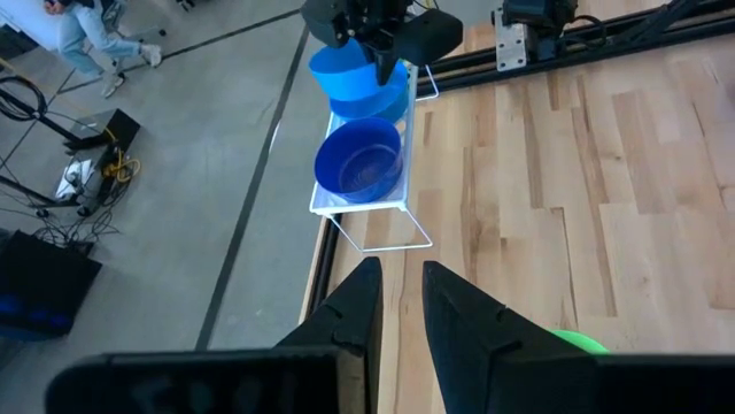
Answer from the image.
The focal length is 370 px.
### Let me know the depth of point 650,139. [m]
Approximately 0.526 m.

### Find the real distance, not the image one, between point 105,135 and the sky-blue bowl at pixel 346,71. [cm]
Approximately 319.4 cm.

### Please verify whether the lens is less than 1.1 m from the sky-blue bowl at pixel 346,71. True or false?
True.

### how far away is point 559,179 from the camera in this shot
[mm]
Approximately 550 mm.

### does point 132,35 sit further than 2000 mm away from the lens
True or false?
True.

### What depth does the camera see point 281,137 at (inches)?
Approximately 89.1 in.

